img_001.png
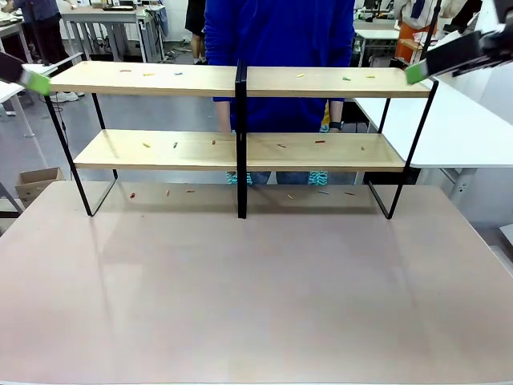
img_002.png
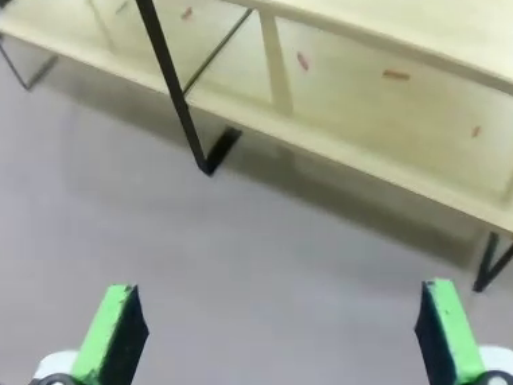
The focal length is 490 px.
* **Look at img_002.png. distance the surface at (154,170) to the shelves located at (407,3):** 468 millimetres
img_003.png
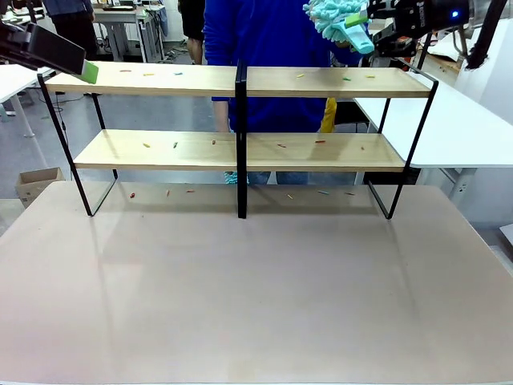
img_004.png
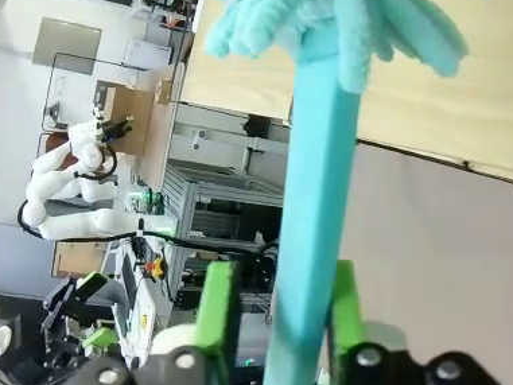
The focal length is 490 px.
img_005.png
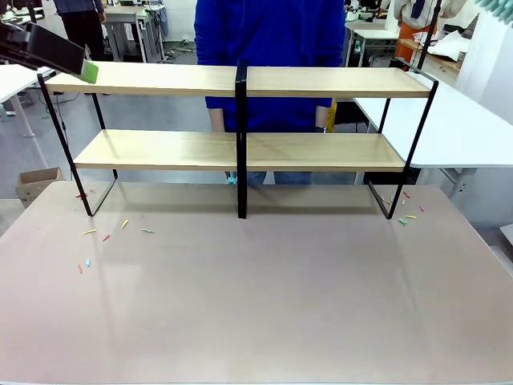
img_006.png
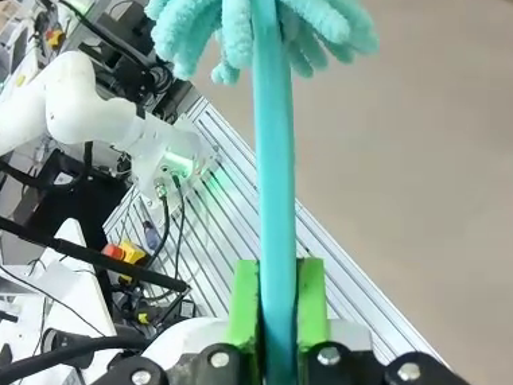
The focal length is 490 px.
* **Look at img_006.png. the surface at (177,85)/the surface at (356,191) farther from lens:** The surface at (177,85)
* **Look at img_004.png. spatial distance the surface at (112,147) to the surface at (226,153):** 1323 millimetres
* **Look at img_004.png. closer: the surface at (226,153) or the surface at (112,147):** The surface at (112,147)
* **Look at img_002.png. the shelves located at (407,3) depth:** 331 millimetres
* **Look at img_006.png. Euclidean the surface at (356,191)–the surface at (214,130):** 579 millimetres
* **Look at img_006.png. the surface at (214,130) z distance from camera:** 1196 millimetres
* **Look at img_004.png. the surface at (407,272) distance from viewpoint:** 721 millimetres
